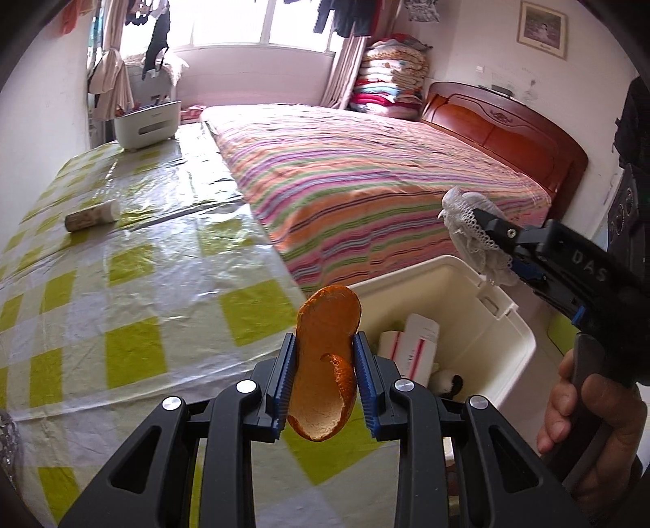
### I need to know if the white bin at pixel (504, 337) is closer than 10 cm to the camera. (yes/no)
No

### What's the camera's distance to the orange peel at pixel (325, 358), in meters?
0.112

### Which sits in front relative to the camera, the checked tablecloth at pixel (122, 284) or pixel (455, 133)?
checked tablecloth at pixel (122, 284)

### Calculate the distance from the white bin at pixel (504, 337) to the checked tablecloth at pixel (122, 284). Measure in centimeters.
42.3

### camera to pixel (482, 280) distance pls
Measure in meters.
0.264

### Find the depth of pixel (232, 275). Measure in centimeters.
21.9

